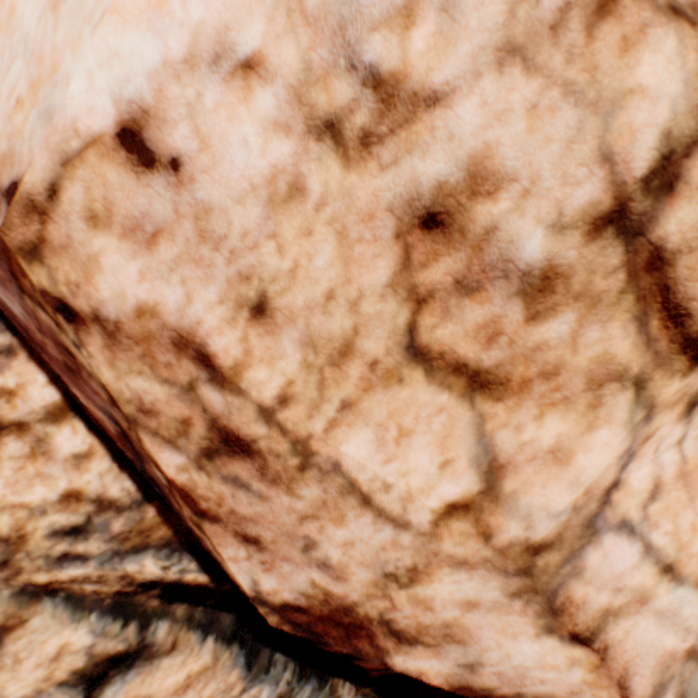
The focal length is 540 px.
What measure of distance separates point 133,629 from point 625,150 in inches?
315

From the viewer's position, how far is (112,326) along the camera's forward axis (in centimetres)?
380

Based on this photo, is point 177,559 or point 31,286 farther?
point 177,559

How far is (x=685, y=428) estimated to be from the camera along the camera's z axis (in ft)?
12.7

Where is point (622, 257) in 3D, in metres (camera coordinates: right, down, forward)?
(1.62, -0.54, 3.25)

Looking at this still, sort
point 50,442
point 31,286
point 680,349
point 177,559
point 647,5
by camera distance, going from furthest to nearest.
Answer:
point 177,559, point 50,442, point 31,286, point 680,349, point 647,5

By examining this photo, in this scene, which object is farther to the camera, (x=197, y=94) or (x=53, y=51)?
(x=53, y=51)

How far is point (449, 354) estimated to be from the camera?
3.56 m

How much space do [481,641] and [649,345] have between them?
281 centimetres

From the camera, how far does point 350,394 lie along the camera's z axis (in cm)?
373

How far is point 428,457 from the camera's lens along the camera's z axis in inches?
150

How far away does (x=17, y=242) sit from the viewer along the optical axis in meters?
3.62

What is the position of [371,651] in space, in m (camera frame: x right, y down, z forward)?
(0.21, 2.85, 4.96)

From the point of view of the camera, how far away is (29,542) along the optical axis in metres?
6.43

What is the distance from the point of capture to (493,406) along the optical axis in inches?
144

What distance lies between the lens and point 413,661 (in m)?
4.83

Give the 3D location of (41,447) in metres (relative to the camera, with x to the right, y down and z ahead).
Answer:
(-3.60, 1.17, 6.31)

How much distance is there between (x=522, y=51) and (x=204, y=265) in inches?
87.0

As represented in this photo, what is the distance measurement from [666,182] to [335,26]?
2041 millimetres

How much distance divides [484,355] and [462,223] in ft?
2.81

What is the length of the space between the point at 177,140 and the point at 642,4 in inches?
104

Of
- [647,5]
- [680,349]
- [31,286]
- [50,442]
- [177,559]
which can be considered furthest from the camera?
[177,559]

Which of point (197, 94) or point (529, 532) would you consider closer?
point (197, 94)
